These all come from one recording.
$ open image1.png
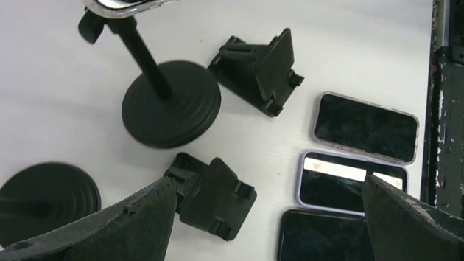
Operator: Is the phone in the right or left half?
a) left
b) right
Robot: b
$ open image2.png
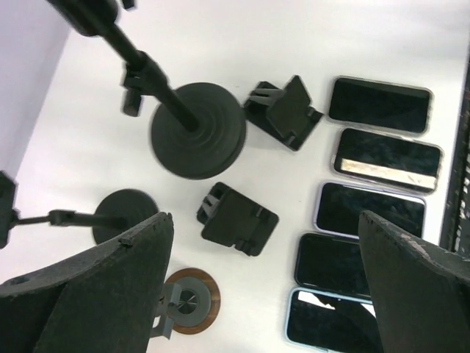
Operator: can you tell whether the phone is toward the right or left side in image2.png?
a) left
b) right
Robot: b
